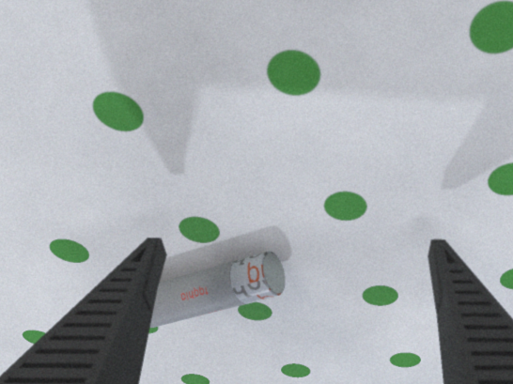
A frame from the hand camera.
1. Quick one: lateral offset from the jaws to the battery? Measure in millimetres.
left: 26
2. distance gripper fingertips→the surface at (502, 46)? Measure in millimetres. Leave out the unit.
73
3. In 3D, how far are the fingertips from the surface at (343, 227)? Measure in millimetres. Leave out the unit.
22
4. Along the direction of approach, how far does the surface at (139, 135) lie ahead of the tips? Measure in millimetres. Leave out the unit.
17
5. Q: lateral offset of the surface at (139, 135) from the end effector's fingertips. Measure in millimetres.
left: 41
